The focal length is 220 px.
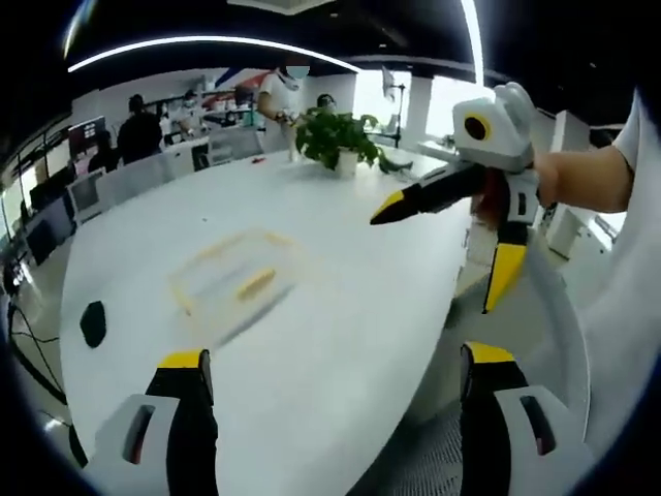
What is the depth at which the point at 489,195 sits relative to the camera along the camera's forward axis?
18.4 cm

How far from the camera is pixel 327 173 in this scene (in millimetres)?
914

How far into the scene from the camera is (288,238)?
46.9cm

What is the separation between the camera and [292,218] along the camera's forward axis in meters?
0.542

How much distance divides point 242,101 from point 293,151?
3.328 m

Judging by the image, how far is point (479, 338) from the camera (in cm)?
24.4

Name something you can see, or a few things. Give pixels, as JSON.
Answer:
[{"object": "bare forearm", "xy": [584, 181]}]

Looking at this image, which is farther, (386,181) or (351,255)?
(386,181)

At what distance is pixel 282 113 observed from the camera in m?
1.249

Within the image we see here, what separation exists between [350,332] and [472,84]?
19.571ft

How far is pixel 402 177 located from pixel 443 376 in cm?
83.6

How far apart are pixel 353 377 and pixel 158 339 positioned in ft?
0.928

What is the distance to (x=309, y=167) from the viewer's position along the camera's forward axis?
3.198 ft

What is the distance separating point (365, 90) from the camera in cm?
460.9

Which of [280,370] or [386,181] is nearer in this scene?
[280,370]

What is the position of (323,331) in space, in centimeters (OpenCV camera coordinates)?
(-1.7, 11.3, 28.6)

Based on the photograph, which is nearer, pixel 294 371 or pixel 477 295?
pixel 294 371

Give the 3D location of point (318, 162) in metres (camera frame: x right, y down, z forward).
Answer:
(-0.090, -0.443, 1.069)
